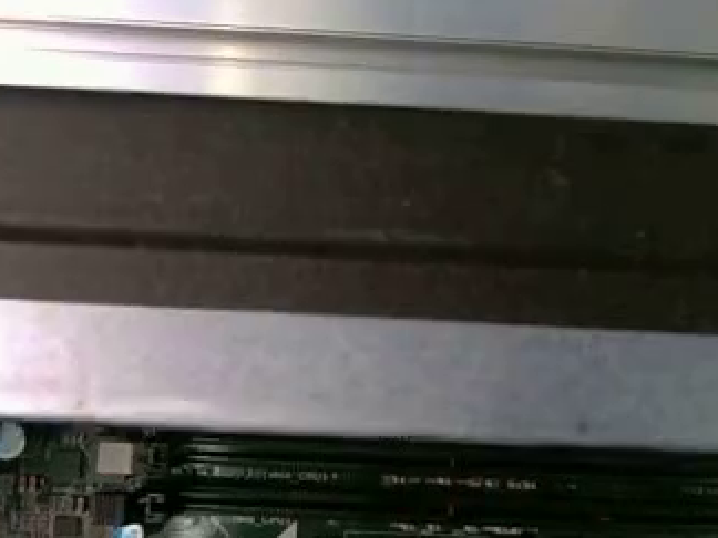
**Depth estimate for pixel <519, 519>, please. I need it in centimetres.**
19.1 centimetres

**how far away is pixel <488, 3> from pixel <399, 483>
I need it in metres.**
0.123 metres

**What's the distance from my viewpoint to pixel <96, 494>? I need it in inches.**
7.3 inches

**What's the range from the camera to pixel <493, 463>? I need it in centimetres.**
19.2 centimetres

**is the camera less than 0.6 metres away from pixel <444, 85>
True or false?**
True

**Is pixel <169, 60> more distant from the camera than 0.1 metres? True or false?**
True

